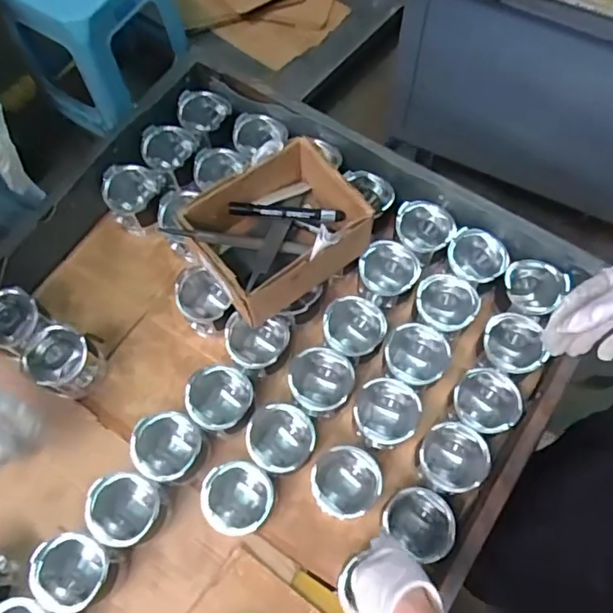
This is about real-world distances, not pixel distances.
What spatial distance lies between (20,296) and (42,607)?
37.9 centimetres

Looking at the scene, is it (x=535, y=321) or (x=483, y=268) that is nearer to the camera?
(x=535, y=321)

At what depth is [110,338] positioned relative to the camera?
79.5 cm

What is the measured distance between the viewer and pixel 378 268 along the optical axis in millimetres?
815

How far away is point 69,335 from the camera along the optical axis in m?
0.740

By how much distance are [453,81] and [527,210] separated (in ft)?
1.296

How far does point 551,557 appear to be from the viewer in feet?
1.627

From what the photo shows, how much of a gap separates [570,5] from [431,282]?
55.0cm

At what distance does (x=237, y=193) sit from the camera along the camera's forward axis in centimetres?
70.8

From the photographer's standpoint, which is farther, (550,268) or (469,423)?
(550,268)

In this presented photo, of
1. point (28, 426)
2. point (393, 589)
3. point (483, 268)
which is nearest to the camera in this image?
point (393, 589)

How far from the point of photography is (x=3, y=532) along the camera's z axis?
2.298 feet

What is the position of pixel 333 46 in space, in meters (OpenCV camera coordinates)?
(0.074, -0.707, 1.535)

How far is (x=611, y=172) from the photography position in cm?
121.0

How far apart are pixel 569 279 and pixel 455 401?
0.225 metres

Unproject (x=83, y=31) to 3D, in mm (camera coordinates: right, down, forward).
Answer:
(-454, -558, 1172)

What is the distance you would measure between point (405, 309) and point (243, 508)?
1.151 feet

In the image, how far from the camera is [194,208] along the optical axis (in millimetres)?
675

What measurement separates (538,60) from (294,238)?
0.645m

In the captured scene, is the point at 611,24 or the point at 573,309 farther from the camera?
the point at 611,24

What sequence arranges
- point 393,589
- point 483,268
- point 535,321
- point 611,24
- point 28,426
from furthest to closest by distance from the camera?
point 611,24, point 483,268, point 535,321, point 28,426, point 393,589

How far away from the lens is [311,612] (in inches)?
26.00

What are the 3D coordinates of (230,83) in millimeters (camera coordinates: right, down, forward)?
(-114, -335, 855)
